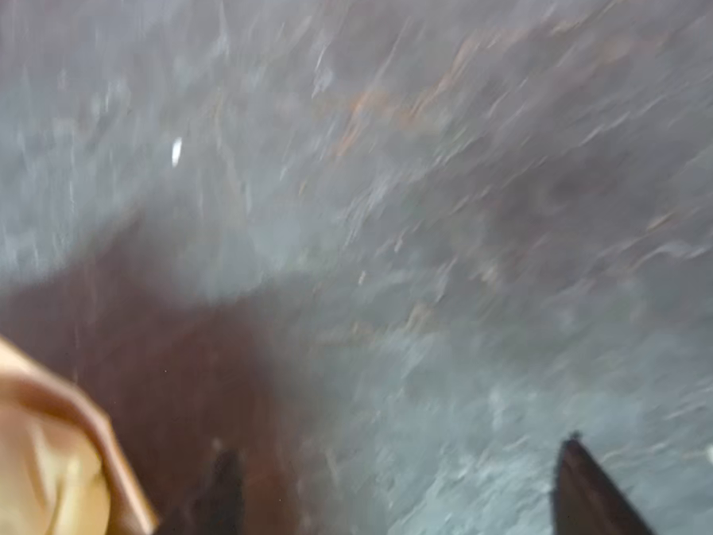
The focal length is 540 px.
Comparing pixel x=387, y=436 and pixel x=164, y=417, the smaller distance from the camera belongs to pixel x=387, y=436.
Comparing pixel x=17, y=228 and pixel x=129, y=393, the smaller distance from the camera belongs to pixel x=129, y=393.
Comparing pixel x=129, y=215 and pixel x=515, y=215, the smaller distance from the camera belongs to pixel x=515, y=215.
The scene depth at pixel x=93, y=343 is 261 millimeters.
The vector from pixel x=93, y=343 to pixel x=164, y=417 has a length of 53 millimeters.
The distance separating pixel x=515, y=215 and pixel x=129, y=215 is roughly 179 millimeters.
